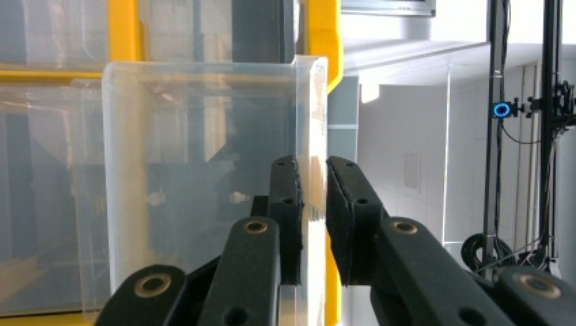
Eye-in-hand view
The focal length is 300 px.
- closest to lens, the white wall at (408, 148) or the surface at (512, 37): the surface at (512, 37)
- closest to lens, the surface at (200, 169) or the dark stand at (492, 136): the surface at (200, 169)
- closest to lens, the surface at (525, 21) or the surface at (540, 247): the surface at (540, 247)
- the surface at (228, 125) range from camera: 133 mm
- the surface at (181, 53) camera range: 146 mm
